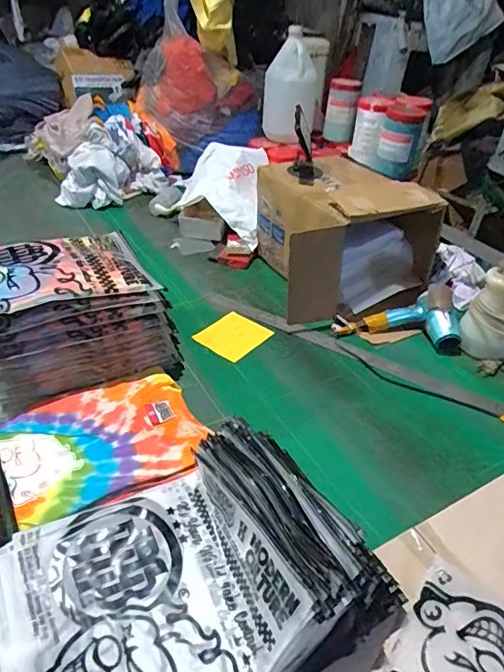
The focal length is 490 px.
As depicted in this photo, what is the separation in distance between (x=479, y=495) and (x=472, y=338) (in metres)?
0.362

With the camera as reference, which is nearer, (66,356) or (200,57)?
(66,356)

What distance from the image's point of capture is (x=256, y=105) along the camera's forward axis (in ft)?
5.649

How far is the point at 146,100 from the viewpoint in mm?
1837

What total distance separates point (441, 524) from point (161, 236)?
3.453ft

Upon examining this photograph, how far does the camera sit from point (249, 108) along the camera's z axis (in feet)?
5.687

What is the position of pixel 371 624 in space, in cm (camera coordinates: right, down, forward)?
(13.3, 32.1, 54.4)

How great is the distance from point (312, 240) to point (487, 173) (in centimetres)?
155.7

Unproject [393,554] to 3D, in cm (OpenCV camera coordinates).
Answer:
(18.2, 28.2, 62.8)

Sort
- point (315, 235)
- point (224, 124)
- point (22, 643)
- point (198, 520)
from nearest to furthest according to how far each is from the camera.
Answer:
point (22, 643), point (198, 520), point (315, 235), point (224, 124)

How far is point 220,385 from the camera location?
2.930ft

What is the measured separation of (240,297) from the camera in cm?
115.1

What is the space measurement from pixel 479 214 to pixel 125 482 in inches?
79.30

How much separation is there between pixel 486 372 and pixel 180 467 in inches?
24.12

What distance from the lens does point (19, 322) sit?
71.7 centimetres

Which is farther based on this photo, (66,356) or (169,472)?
(66,356)

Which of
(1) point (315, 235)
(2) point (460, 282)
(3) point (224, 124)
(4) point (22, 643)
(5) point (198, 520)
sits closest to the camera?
(4) point (22, 643)

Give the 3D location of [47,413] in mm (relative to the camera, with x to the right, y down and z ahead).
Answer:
(-320, 122, 761)

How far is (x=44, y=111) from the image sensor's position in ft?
6.108

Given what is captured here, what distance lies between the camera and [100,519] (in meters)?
0.602

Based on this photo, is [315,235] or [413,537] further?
[315,235]

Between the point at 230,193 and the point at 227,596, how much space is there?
1.031 m

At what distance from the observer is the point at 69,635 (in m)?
0.499
